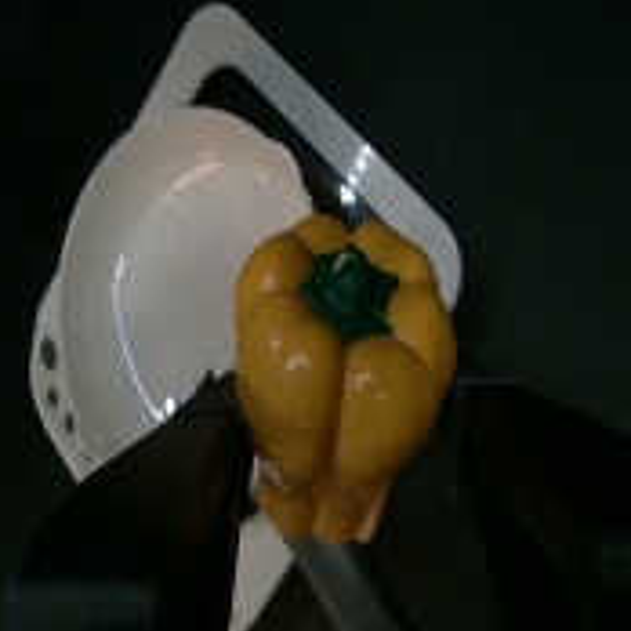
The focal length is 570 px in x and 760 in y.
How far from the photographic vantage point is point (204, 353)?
26.5 centimetres

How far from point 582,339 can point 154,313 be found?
0.19 m

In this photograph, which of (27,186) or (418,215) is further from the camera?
(27,186)

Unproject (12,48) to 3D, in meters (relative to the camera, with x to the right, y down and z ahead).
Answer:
(-0.196, -0.129, 0.363)

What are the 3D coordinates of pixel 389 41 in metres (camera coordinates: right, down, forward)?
(0.035, -0.097, 0.268)

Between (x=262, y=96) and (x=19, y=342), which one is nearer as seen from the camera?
(x=262, y=96)

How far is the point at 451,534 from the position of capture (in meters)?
0.24

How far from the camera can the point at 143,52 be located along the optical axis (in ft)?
1.06

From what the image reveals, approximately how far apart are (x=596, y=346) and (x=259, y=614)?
166 millimetres

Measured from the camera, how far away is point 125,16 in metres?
0.33

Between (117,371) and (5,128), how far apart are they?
0.17 m

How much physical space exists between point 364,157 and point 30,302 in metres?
0.23

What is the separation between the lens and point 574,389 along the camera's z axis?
0.753ft

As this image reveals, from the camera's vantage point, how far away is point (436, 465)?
0.809 feet

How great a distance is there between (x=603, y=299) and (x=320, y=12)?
16.6cm

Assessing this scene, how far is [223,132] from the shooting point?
0.24 meters

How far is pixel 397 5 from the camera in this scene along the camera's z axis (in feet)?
0.88

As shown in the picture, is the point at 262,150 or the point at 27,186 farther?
the point at 27,186

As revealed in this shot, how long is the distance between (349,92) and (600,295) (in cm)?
13.1

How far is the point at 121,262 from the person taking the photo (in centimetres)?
27.0

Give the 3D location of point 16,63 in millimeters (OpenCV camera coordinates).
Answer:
(-192, -121, 362)
